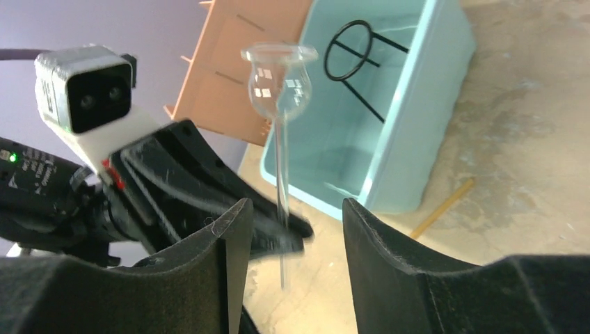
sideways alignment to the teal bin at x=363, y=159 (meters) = right 0.104
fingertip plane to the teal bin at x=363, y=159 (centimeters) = 24.2
